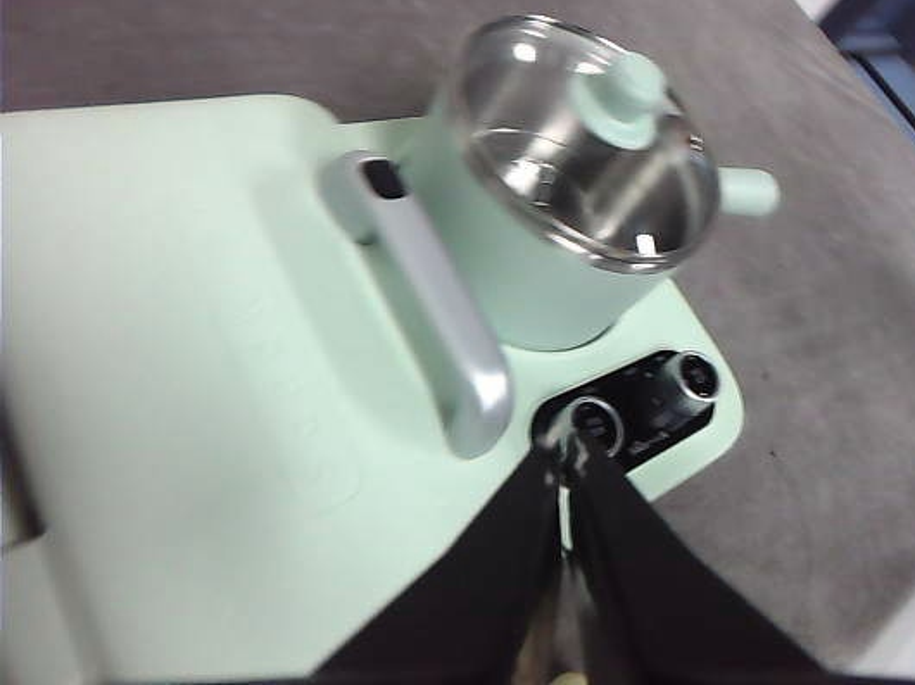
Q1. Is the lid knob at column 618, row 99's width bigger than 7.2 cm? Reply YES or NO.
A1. NO

